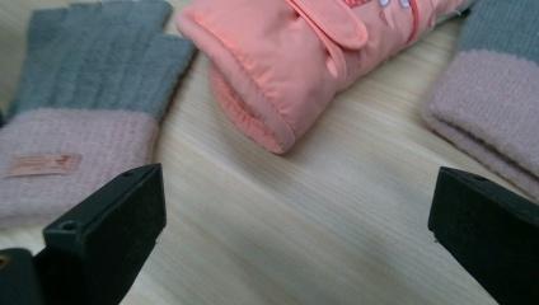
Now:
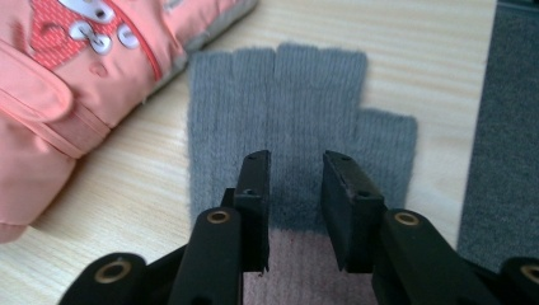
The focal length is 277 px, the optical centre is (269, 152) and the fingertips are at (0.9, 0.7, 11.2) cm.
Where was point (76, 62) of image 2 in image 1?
[368, 7]
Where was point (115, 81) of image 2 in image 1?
[391, 32]
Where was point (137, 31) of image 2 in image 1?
out of view
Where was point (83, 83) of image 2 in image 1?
[372, 26]
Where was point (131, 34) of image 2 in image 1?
out of view
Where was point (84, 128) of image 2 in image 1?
[357, 67]
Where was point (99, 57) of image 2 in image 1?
[381, 8]
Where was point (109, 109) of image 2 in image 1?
[377, 56]
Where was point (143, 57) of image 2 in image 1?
[412, 18]
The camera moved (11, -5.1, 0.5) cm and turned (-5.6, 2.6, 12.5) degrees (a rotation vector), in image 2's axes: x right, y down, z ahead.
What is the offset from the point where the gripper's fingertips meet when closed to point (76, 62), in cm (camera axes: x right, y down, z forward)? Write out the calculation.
In image 1: (368, 7)
Lens distortion: small
Without the rotation = (368, 7) rotated by (5.6, -2.6, -12.5) degrees = (322, -45)
Shift in x = 322 - 76 = 246 px
Pixels from centre = 322 - 269 = 53 px
Depth = (focal length * move right - pixels from centre * move ahead) / shift = (277 * 11 - 53 * 0.5) / 246 = (3047 - 26.5) / 246 = 3020.5 / 246 = 12.3 cm
Right of the camera = (x - centre x) * depth / focal length = (76 - 269) * 12.3 / 277 = -8.6 cm
Down from the camera = (y - centre y) * depth / focal length = (62 - 152) * 12.3 / 277 = -4.0 cm
From the fingertips = (right, down, depth) - fingertips = (-8.6, -4.0, 12.3) - (0.9, 0.7, 11.2) = (-9.5, -4.7, 1.1) cm
Would the fingertips close on that exact spot? no
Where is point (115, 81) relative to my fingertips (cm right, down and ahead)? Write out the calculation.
In image 1: (391, 32)
Lens distortion: small
Without the rotation = (391, 32) rotated by (5.6, -2.6, -12.5) degrees = (350, -23)
Shift in x = 350 - 115 = 235 px
Pixels from centre = 350 - 269 = 81 px
Depth = (focal length * move right - pixels from centre * move ahead) / shift = (277 * 11 - 81 * 0.5) / 235 = (3047 - 40.5) / 235 = 3006.5 / 235 = 12.8 cm
Right of the camera = (x - centre x) * depth / focal length = (115 - 269) * 12.8 / 277 = -7.1 cm
Down from the camera = (y - centre y) * depth / focal length = (81 - 152) * 12.8 / 277 = -3.3 cm
From the fingertips = (right, down, depth) - fingertips = (-7.1, -3.3, 12.8) - (0.9, 0.7, 11.2) = (-8.0, -4.0, 1.6) cm
Would the fingertips close on that exact spot? no
